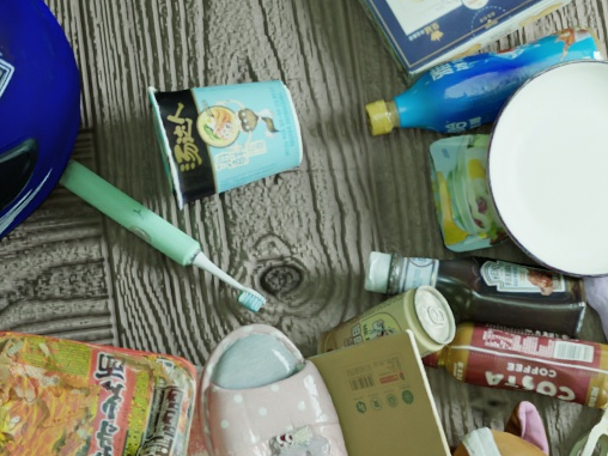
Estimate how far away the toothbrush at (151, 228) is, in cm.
100.7
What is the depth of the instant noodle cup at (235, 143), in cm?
98.1
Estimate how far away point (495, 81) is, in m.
0.98
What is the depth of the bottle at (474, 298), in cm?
98.5
